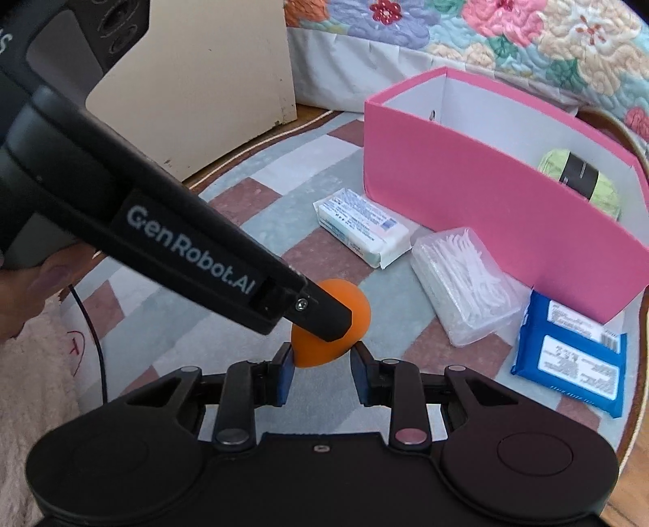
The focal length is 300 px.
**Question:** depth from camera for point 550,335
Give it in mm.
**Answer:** 191 mm

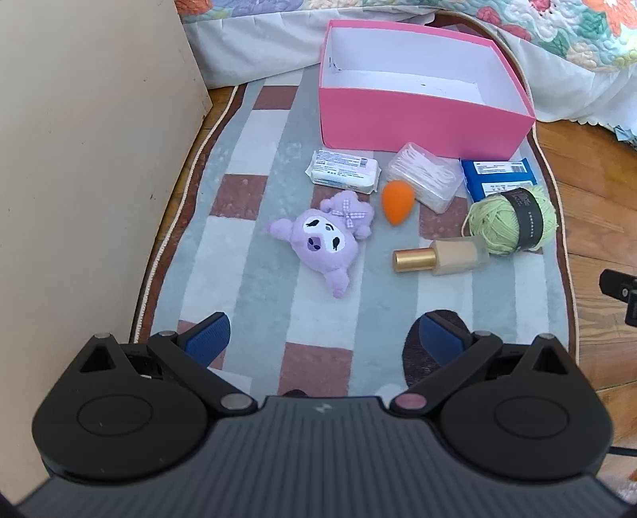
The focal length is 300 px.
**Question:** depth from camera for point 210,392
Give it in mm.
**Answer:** 62 mm

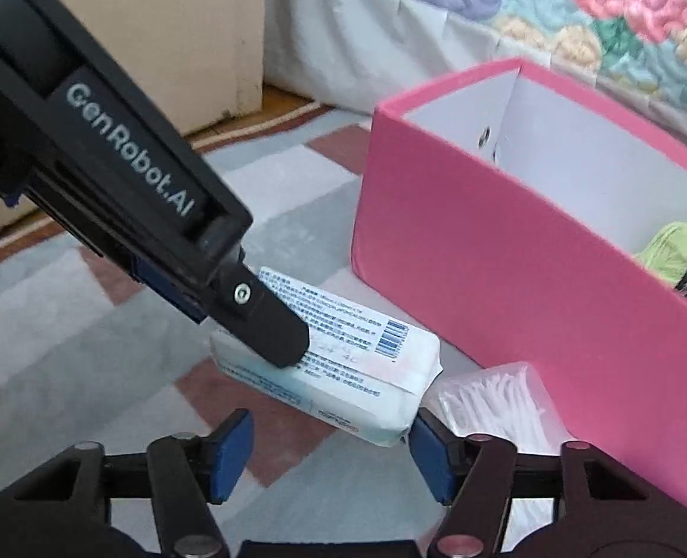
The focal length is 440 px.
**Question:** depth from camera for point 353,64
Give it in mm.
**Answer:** 394 mm

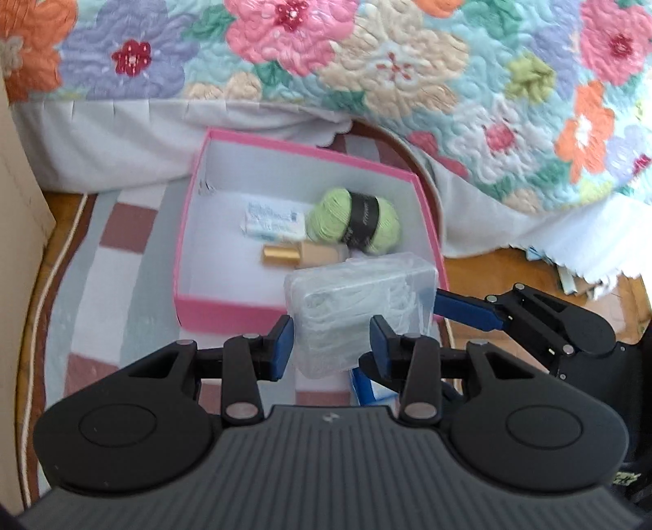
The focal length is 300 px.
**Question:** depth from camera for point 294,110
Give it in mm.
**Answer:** 382 mm

